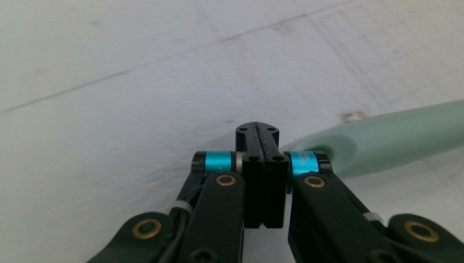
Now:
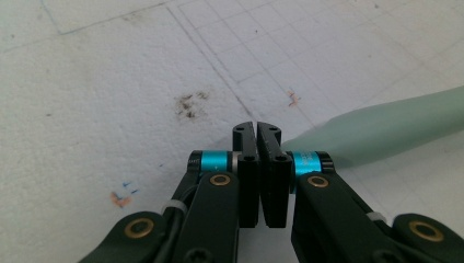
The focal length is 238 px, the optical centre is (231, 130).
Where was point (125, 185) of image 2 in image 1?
hidden
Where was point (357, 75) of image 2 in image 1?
out of view
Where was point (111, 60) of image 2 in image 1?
[271, 71]
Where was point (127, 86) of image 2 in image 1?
[291, 98]
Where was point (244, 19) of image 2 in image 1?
[382, 37]
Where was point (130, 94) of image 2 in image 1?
[296, 107]
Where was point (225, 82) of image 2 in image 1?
[377, 102]
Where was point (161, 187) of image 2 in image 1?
hidden
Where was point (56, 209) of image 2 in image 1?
hidden
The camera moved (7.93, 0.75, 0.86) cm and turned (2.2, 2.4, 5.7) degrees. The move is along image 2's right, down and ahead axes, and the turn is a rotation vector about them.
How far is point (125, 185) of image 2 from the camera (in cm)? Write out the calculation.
Match in image 1: hidden, so can't triangulate
Depth ≈ 10.0 cm
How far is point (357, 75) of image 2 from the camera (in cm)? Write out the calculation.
Match in image 1: out of view, so can't triangulate
Depth ≈ 14.4 cm
